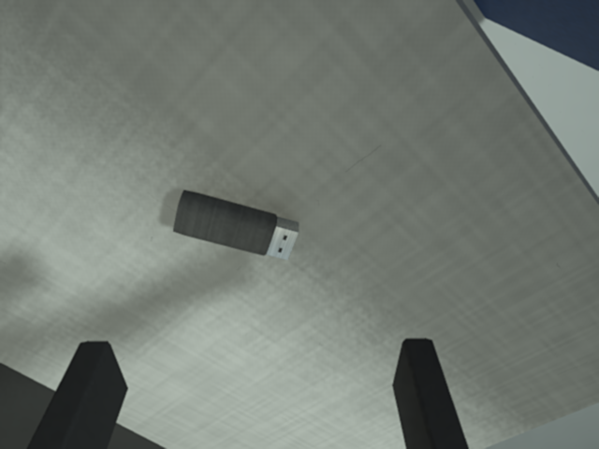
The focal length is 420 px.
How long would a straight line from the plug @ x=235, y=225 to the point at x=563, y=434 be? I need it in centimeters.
roughly 186.8 cm

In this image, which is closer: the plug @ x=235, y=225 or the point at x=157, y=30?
The point at x=157, y=30 is nearer.

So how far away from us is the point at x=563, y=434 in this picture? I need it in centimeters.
Roughly 154.5 cm.

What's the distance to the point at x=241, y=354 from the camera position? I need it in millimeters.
243 mm.

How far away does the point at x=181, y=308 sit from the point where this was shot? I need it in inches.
8.7 in or so.

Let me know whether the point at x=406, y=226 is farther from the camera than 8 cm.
yes

